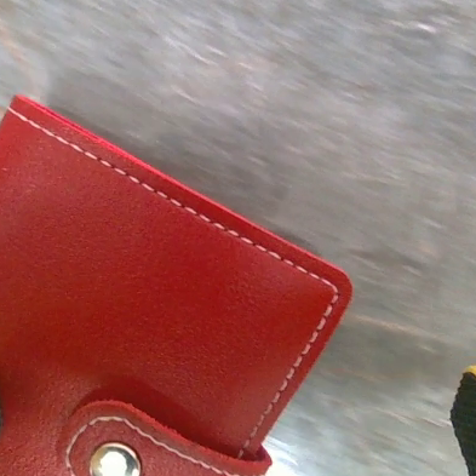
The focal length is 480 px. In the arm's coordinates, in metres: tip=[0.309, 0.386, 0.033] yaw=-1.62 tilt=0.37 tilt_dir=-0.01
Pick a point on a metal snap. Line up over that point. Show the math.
Metal snap: pixel (115, 466)
Where the gripper would land: (226, 387)
Gap right in the picture: about -0.021 m
Gap up in the picture: about -0.013 m
Picture right, in the arm's axes = (cos(yaw), sin(yaw)) = (cos(-1.62), sin(-1.62)) = (-0.049, -0.999)
Picture up, in the arm's axes = (-sin(yaw), cos(yaw)) = (0.999, -0.049)
Move = gap right * picture right + gap up * picture up = -0.021 * (-0.049, -0.999) + (-0.013) * (0.999, -0.049) = (-0.012, 0.022) m
Target = tip + move = (0.309, 0.386) + (-0.012, 0.022) = (0.297, 0.408) m
Distance to move = sqrt((-0.012)^2 + 0.022^2) = 0.025 m
Lined up to begin with (within 0.02 m)? 0.025 >= 0.02, so no
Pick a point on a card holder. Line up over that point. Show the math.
Card holder: pixel (86, 276)
Where the gripper would land: (226, 387)
Gap right in the picture: about -0.026 m
Gap up in the picture: about 0.023 m
Picture right, in the arm's axes = (cos(yaw), sin(yaw)) = (cos(-1.62), sin(-1.62)) = (-0.049, -0.999)
Picture up, in the arm's axes = (-sin(yaw), cos(yaw)) = (0.999, -0.049)
Move = gap right * picture right + gap up * picture up = -0.026 * (-0.049, -0.999) + 0.023 * (0.999, -0.049) = (0.024, 0.025) m
Target = tip + move = (0.309, 0.386) + (0.024, 0.025) = (0.333, 0.411) m
Distance to move = sqrt(0.024^2 + 0.025^2) = 0.035 m
Lined up to begin with (within 0.02 m)? 0.035 >= 0.02, so no
